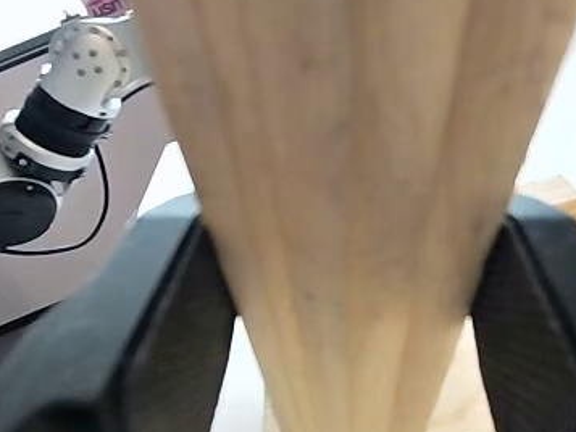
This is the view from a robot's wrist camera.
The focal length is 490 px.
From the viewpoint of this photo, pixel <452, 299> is 3 inches away.
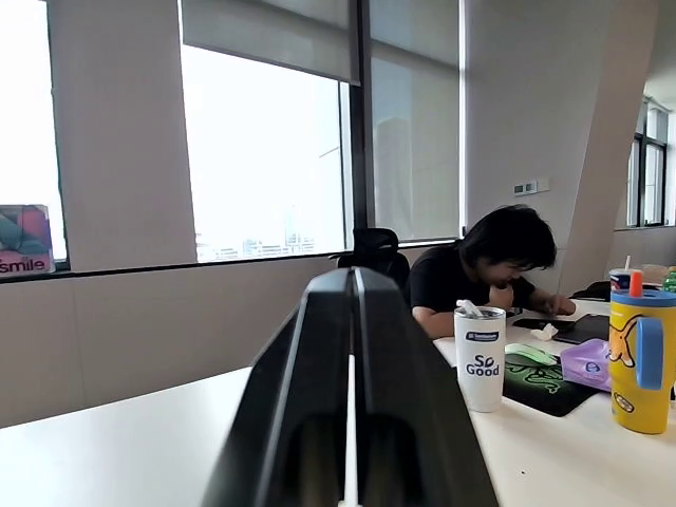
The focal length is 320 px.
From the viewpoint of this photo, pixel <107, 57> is 52 inches away.
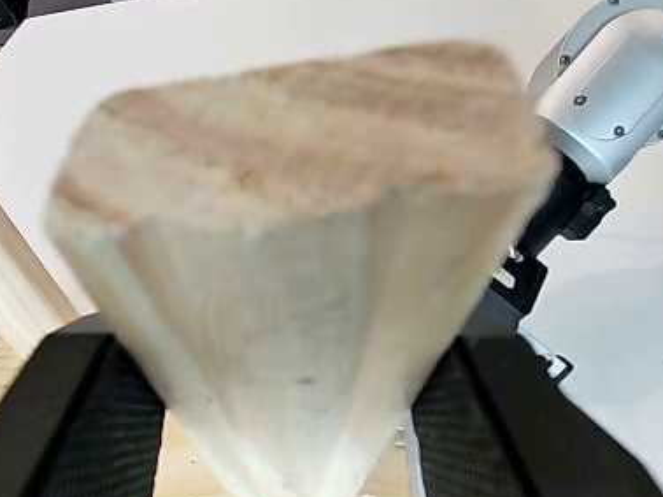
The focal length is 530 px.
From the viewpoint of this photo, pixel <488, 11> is 21 inches away.
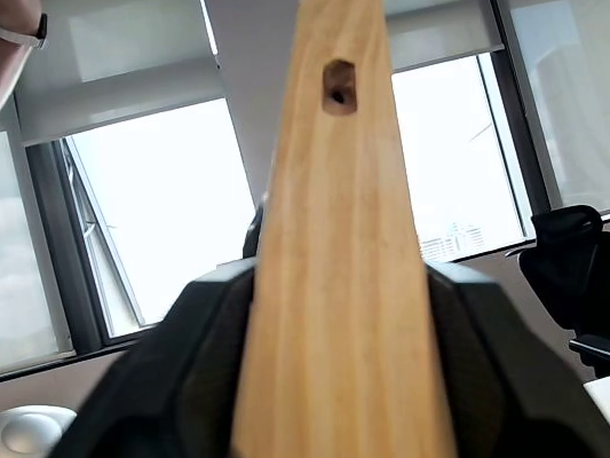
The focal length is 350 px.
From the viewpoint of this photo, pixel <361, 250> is 3 inches away.
